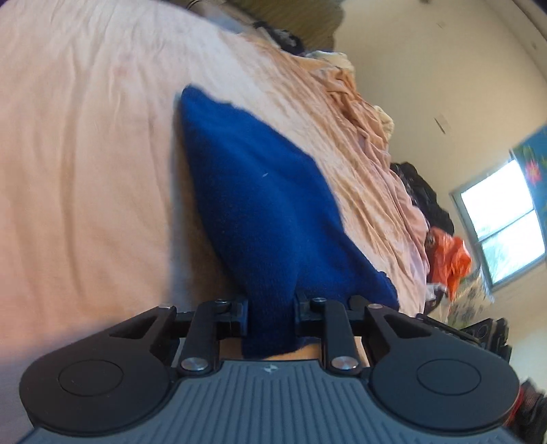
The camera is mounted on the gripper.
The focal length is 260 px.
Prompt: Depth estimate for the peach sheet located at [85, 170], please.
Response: ~13.9 cm

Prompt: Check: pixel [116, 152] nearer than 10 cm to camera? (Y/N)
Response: N

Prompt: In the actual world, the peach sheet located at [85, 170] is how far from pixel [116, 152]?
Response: ~3.2 cm

